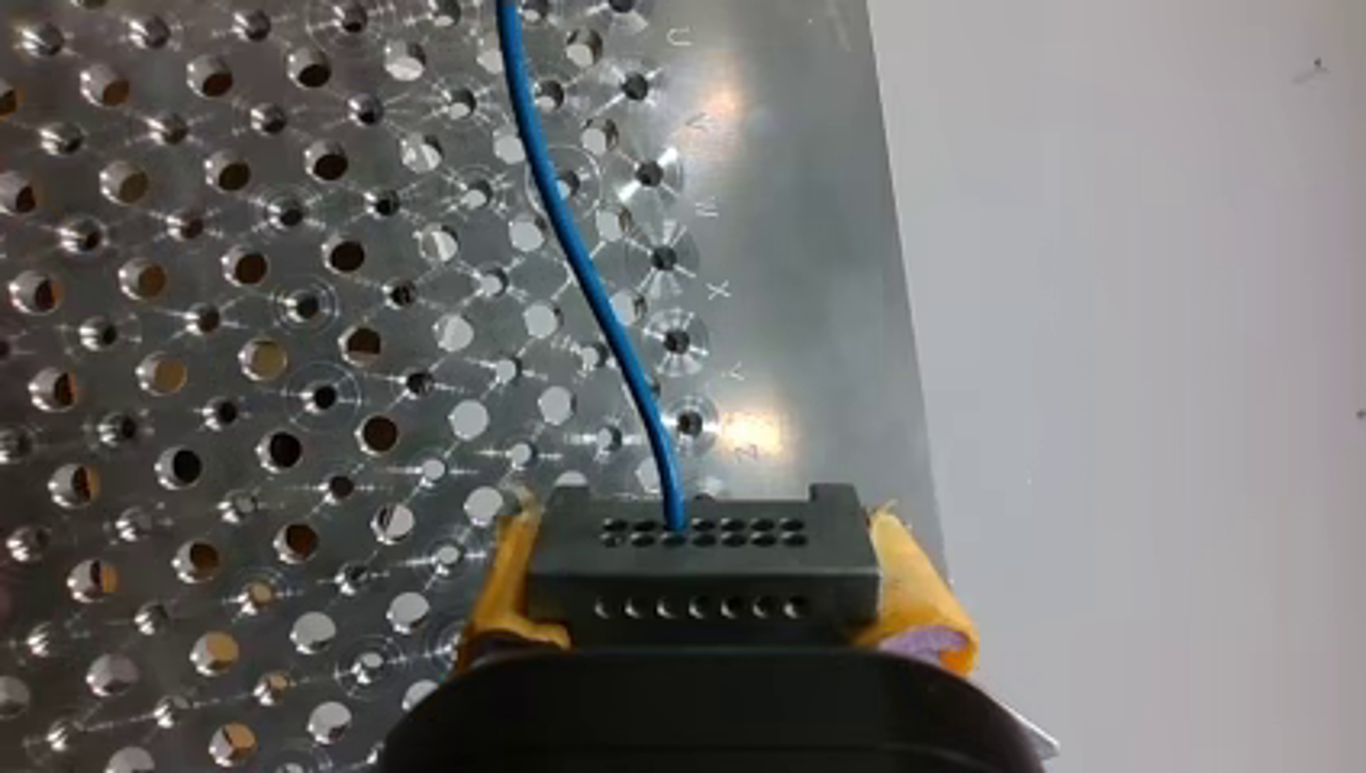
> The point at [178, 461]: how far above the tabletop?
16mm
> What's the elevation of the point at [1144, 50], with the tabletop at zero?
0mm
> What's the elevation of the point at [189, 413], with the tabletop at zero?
15mm
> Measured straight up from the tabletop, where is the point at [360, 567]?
17mm
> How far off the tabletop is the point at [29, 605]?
19mm
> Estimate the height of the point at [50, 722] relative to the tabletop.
20mm
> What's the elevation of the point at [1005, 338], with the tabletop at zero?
0mm
